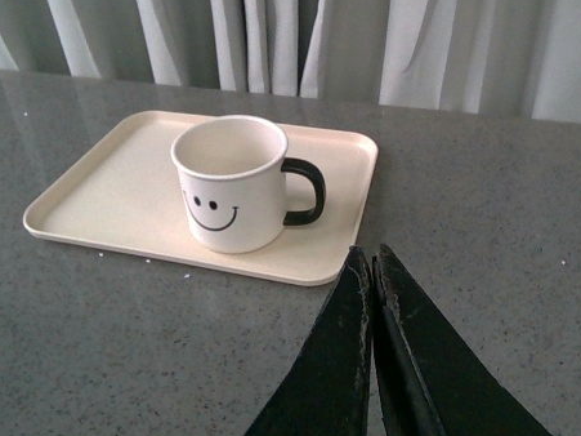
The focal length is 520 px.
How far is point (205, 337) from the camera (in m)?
0.366
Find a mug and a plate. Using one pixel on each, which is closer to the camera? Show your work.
Mug: at (232, 182), depth ≈ 37.8 cm
Plate: at (111, 192), depth ≈ 50.8 cm
Comparison: 37.8 < 50.8
Closer to the camera: mug
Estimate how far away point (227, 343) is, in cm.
36.2
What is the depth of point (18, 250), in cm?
44.0
